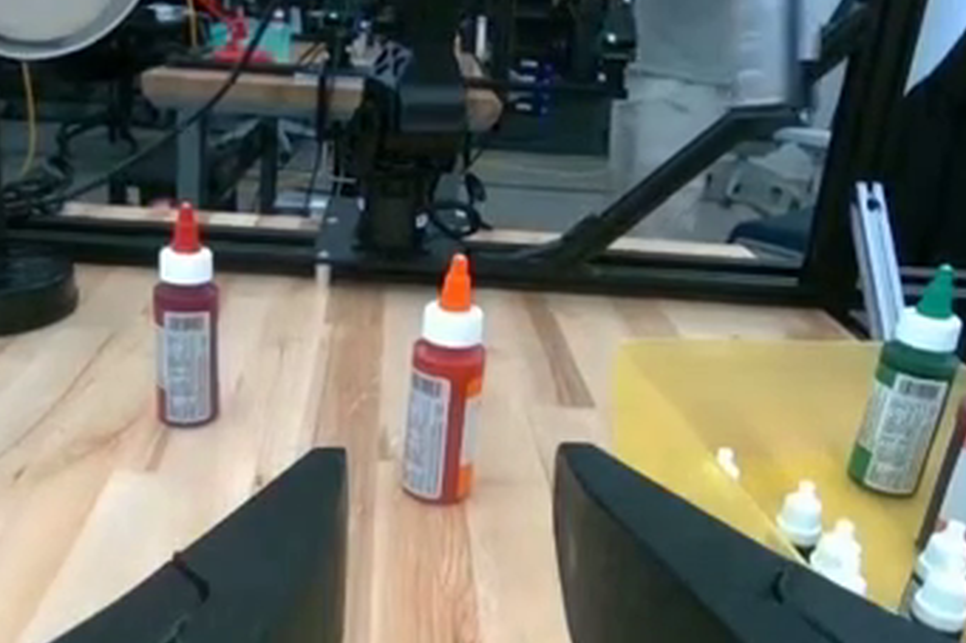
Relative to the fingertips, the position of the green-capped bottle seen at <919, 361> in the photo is higher.
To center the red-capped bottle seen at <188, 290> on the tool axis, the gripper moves 0.11 m to the left and 0.09 m down.
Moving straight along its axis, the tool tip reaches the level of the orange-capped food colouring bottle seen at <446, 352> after 0.30 m.
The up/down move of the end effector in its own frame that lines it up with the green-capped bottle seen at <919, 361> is 0.11 m down.
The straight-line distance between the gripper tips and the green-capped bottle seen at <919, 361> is 0.43 m.
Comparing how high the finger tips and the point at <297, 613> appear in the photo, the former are higher.
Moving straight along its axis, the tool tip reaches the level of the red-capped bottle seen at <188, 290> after 0.36 m.
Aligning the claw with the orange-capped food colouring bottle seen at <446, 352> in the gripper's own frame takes 0.02 m to the right and 0.10 m down.
